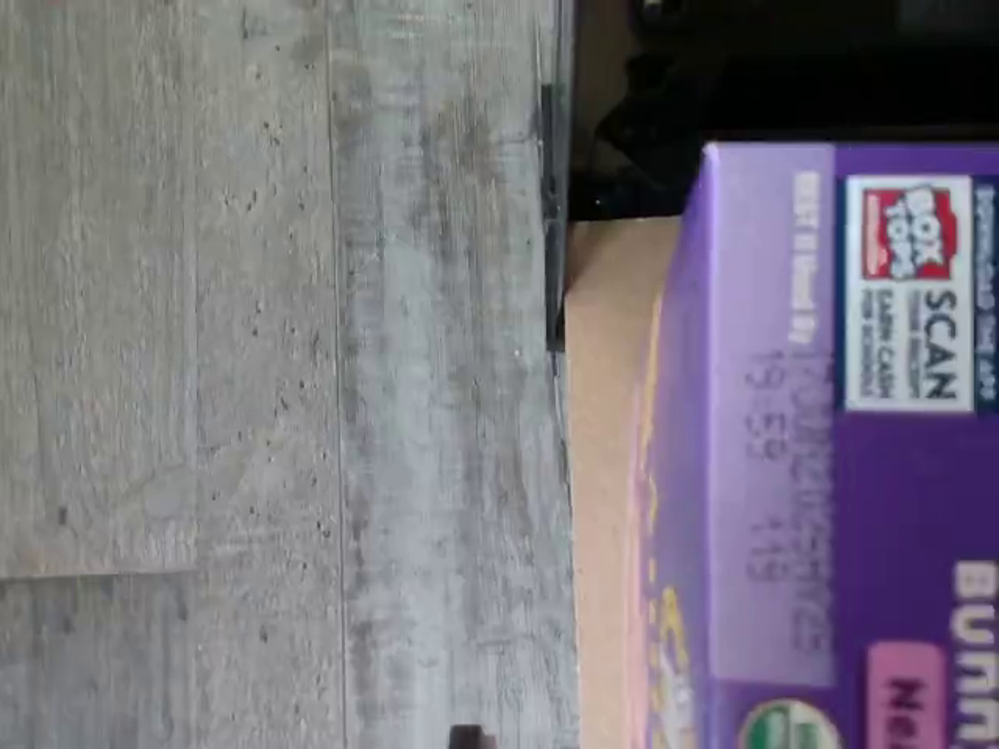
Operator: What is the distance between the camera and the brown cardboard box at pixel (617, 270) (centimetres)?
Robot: roughly 30.4 centimetres
